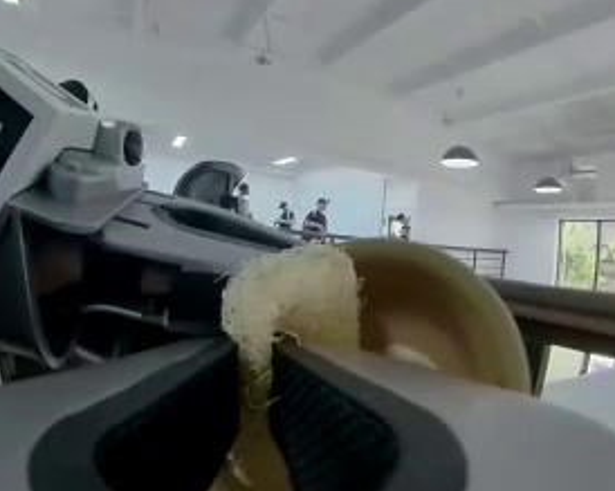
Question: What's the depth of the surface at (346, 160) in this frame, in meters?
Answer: 5.804 m

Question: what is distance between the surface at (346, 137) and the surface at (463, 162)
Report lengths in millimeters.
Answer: 2042 mm

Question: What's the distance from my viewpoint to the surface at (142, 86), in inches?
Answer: 171.0 in

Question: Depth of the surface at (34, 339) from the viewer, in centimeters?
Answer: 10.1 cm

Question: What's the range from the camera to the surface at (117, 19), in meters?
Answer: 3.476 m

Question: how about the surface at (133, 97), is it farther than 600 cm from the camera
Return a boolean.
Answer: False

